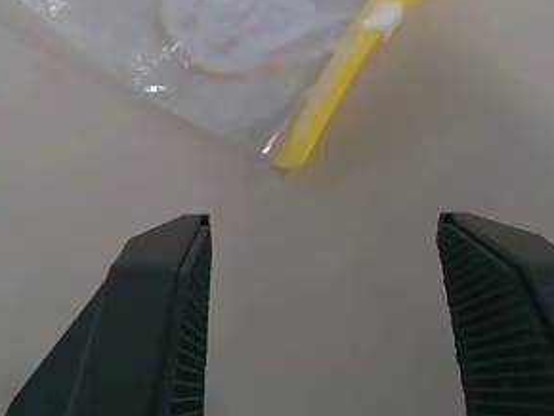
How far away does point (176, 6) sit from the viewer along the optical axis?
158 mm

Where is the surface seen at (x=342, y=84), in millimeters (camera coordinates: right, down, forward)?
(12, -24, 144)

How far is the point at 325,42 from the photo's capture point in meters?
0.16

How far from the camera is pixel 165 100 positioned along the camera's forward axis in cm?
15.0

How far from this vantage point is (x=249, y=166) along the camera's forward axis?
0.471 ft

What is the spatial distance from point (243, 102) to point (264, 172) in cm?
1.7

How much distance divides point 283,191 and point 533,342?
0.245ft

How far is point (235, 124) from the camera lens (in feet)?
0.49

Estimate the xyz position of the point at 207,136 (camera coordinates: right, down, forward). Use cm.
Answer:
(-1.4, -1.4, 14.7)

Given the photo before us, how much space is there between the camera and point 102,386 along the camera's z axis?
6.5 centimetres

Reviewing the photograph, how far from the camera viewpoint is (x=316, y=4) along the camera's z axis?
16.3 cm

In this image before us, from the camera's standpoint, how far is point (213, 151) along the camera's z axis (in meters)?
0.14

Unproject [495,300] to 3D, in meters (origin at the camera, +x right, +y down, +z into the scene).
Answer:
(0.023, 0.010, 0.081)

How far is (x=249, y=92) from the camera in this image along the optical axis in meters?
0.15
